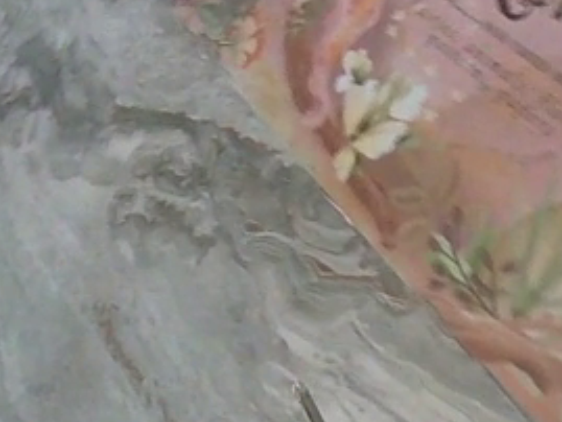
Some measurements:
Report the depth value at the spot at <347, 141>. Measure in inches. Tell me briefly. 8.7 inches from the camera.
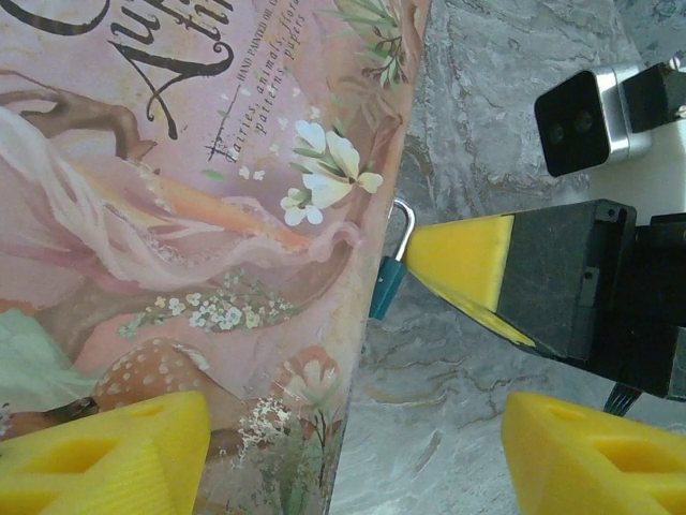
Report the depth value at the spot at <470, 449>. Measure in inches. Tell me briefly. 9.1 inches from the camera.
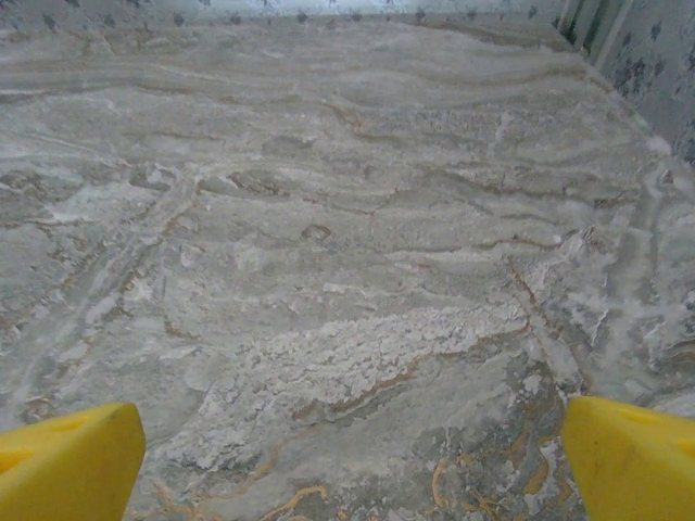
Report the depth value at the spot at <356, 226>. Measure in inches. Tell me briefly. 8.7 inches from the camera.
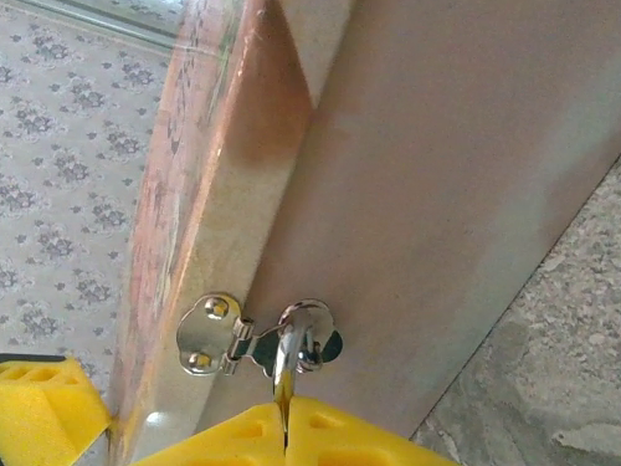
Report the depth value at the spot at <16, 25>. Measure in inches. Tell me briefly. 27.2 inches from the camera.
